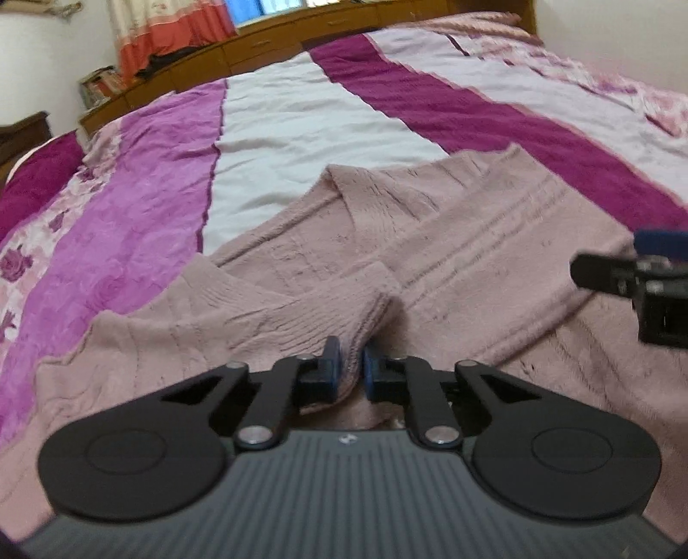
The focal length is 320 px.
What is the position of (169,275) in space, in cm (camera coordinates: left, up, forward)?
(18.0, -1.0, 28.6)

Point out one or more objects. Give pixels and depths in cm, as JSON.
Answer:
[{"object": "dusty-pink knitted sweater", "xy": [430, 241], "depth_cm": 22.2}, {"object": "striped bedspread", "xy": [301, 121], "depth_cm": 50.5}]

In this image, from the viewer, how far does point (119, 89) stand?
5.412 ft

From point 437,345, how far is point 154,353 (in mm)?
200

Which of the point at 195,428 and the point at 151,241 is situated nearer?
the point at 195,428

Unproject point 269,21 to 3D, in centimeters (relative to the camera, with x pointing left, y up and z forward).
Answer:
(56.1, 174.6, 174.0)

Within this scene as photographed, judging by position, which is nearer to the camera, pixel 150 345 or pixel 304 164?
pixel 150 345

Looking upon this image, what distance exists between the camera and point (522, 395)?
0.072m

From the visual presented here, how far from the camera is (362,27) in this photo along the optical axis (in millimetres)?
1817

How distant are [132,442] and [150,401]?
17 mm

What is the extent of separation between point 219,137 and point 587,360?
0.668 m

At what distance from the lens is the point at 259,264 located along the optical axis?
0.256 metres

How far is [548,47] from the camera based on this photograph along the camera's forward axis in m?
1.400

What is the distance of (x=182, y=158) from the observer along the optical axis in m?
0.563

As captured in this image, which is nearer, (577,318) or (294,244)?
(577,318)

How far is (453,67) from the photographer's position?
600 millimetres

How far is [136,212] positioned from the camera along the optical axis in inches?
17.12

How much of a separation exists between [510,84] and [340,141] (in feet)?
1.151
